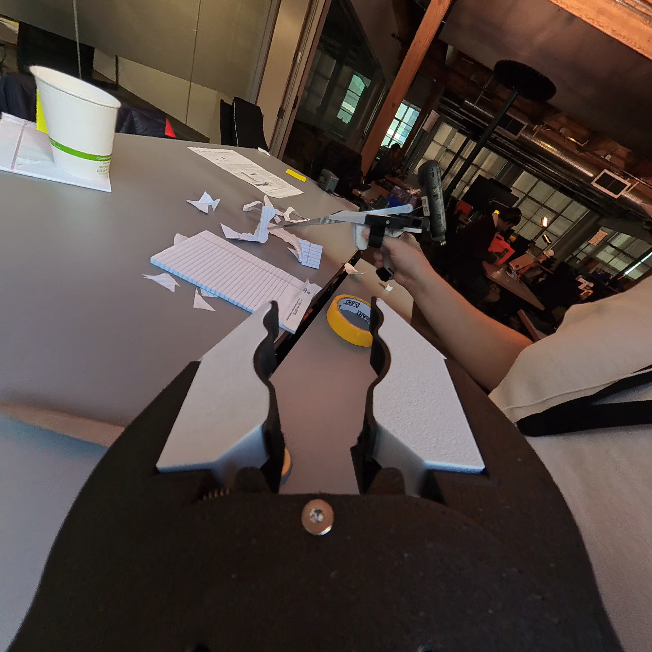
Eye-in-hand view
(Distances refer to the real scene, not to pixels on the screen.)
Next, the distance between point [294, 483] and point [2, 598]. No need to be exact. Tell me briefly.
Straight-line distance, point [294, 483] to point [2, 598]: 16 cm.
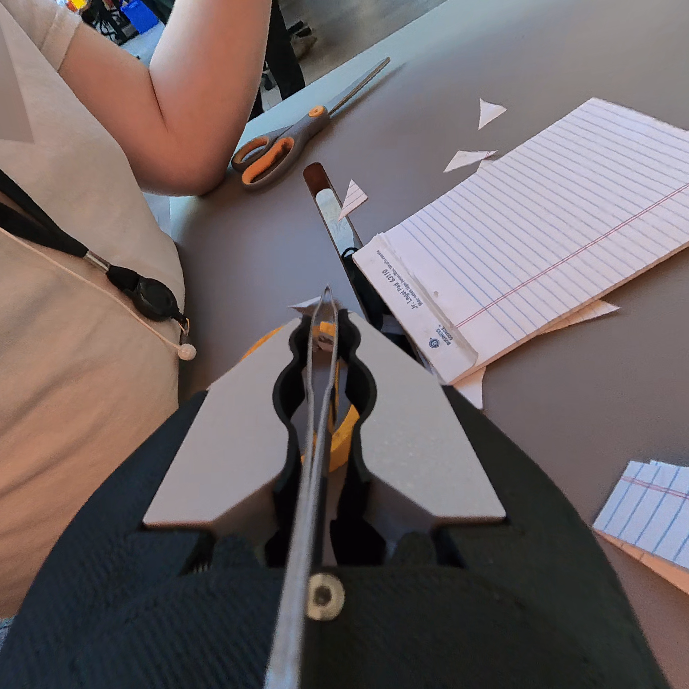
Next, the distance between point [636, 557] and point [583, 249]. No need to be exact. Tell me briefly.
Straight-line distance, point [636, 557] to point [583, 249]: 16 cm.
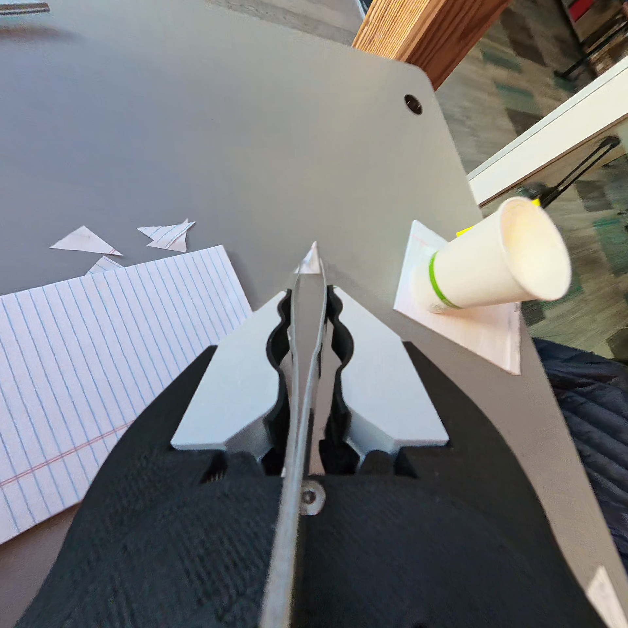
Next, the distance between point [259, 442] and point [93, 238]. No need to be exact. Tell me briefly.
Straight-line distance, point [259, 442] to point [93, 238]: 20 cm.
